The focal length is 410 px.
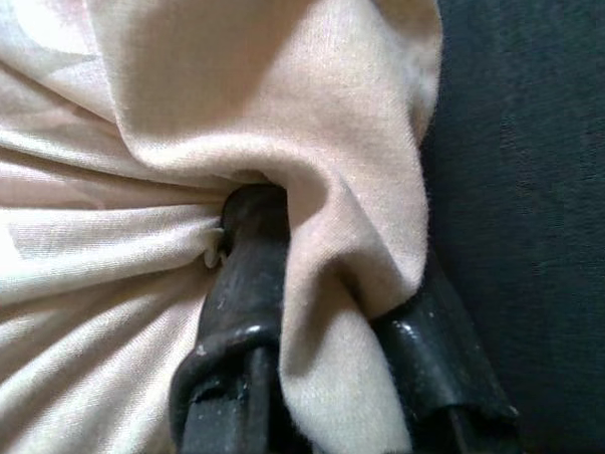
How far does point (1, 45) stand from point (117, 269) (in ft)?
0.16

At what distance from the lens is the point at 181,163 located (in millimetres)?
64

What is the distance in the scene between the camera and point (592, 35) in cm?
14.1

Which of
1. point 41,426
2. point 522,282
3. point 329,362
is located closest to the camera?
point 329,362

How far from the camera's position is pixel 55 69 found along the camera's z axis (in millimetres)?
76

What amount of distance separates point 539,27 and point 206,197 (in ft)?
0.49

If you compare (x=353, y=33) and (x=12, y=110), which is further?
(x=12, y=110)

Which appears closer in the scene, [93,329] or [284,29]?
[284,29]

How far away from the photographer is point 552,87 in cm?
15.3

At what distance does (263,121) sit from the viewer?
0.205ft

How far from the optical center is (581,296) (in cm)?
15.2

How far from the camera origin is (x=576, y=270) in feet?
0.50

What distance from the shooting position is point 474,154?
0.18 m

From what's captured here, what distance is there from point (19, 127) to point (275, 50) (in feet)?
0.18

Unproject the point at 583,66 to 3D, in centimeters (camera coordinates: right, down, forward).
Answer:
(10.1, -5.8, 14.4)

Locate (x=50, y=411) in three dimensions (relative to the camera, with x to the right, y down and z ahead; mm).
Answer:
(-47, 34, 76)

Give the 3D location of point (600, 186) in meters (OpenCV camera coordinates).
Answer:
(0.107, -0.015, 0.143)

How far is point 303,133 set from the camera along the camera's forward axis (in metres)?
0.06

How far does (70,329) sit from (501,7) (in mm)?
188

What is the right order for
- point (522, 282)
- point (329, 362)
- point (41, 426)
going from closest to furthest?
point (329, 362) → point (41, 426) → point (522, 282)

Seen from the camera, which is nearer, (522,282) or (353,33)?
(353,33)

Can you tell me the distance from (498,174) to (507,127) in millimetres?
20

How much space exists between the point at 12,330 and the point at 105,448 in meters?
0.03
